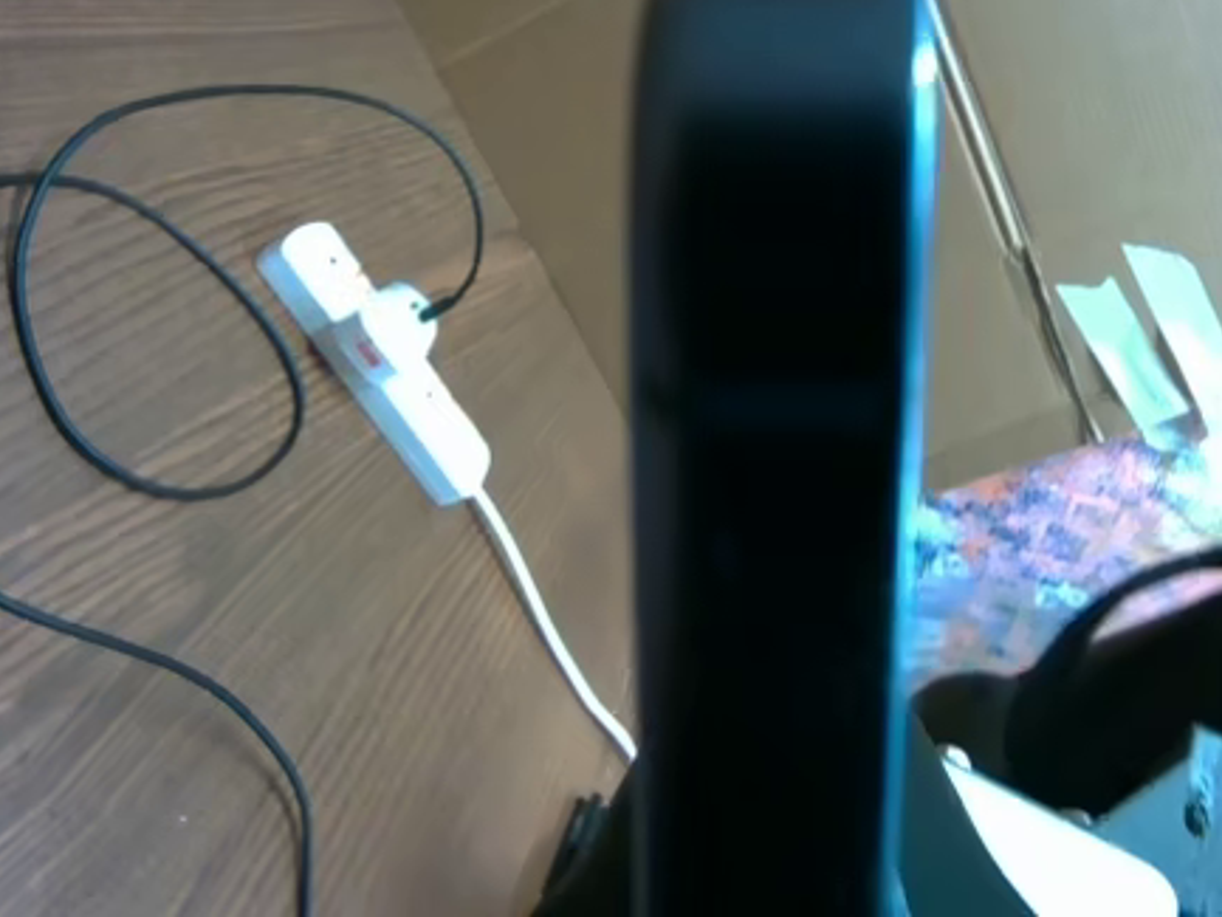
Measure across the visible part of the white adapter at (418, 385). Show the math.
True span ≈ 20.1 cm
Endpoints: (299, 229), (484, 472)
Apparent span = √((484 - 299)² + (472 - 229)²) = 305 px
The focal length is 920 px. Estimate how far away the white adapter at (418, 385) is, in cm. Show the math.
Distance from the camera = focal length × true span / apparent span = 920 × 20.1 / 305 = 60.6 cm
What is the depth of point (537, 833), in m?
0.615
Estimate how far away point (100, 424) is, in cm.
43.1
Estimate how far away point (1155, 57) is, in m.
0.790
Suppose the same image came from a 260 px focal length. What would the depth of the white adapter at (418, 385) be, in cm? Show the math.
Distance from the camera = focal length × true span / apparent span = 260 × 20.1 / 305 = 17.1 cm
